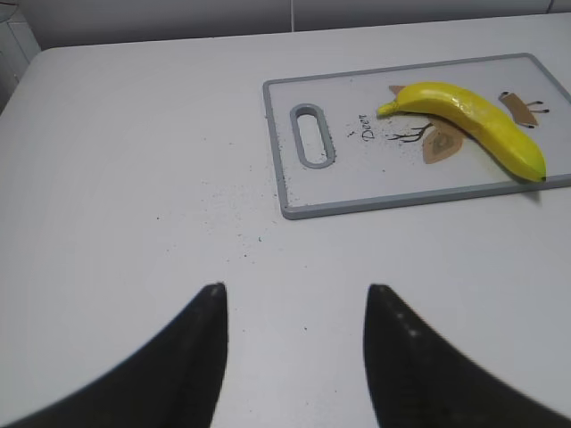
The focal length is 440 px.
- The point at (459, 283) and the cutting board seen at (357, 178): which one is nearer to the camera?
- Should be the point at (459, 283).
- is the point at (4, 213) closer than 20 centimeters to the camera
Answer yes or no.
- No.
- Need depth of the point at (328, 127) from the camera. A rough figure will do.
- I'd estimate 51 centimeters.
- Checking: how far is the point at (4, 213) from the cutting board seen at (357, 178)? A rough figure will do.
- Just about 36 centimeters.
